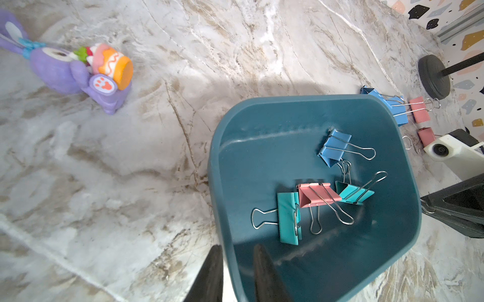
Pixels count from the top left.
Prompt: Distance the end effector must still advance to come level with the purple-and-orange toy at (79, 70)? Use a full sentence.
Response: Projected onto the approach axis, the distance from the fingertips to the purple-and-orange toy at (79, 70) comes to 6.5 centimetres.

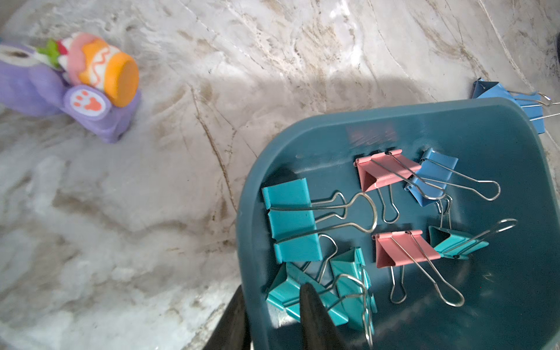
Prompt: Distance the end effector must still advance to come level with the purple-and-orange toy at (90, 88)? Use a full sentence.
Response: Projected onto the approach axis, the distance from the fingertips to the purple-and-orange toy at (90, 88) comes to 3.4 centimetres.

